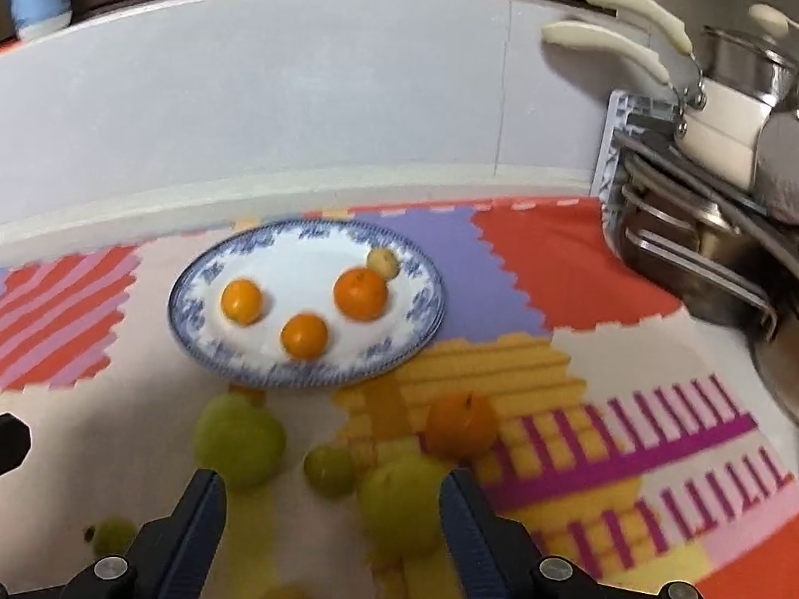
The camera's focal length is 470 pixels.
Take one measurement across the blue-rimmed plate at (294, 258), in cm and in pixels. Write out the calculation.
True size ~ 21.8 cm
Edge pixels: (167, 307), (444, 298)
Apparent size = sqrt((444 - 167)**2 + (307 - 298)**2) = 277 px
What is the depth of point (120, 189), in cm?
42.0
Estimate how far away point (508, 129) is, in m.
0.422
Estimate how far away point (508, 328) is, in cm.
34.2
